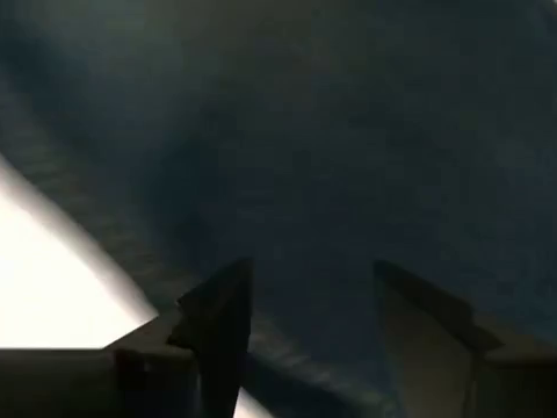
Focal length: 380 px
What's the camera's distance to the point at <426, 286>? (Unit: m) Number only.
0.09

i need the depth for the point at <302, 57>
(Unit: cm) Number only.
18

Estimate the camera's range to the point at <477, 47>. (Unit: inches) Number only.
7

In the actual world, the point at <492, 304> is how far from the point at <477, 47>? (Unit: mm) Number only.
119

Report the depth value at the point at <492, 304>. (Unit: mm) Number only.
175

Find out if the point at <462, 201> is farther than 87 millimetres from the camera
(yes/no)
Yes

